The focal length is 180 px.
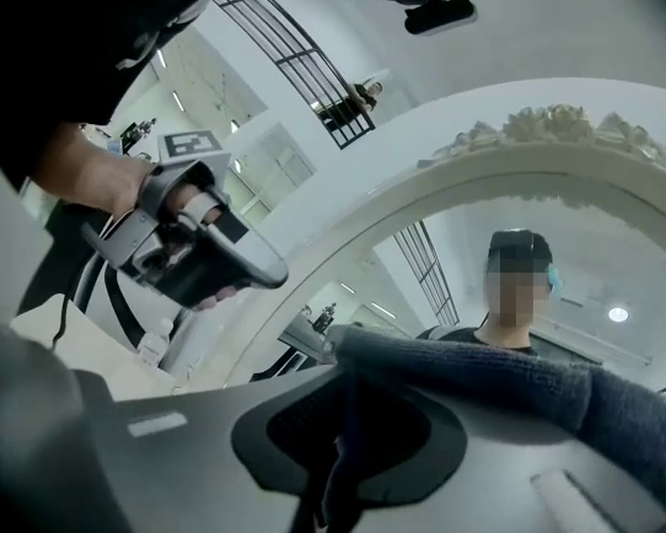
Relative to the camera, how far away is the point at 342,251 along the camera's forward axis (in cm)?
27.2

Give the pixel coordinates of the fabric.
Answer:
(513, 387)

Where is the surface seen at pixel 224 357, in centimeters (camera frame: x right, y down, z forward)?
(-16.1, 13.0, 23.7)

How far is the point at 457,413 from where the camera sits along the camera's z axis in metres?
0.05

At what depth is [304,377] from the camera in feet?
0.28

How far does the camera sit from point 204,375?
226 millimetres

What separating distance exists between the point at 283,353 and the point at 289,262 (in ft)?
2.32

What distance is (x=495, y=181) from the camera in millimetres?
163

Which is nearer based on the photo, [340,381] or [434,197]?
[340,381]

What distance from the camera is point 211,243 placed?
146 millimetres

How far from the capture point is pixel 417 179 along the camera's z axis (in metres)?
0.21

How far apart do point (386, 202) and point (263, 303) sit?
22.3cm

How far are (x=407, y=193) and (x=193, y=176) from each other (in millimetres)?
239

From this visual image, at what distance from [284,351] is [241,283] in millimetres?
770

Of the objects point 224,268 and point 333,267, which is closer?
point 224,268

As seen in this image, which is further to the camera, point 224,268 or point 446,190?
point 446,190

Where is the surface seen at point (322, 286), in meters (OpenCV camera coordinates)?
(-0.016, 0.031, 0.286)

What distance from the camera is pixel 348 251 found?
273 millimetres
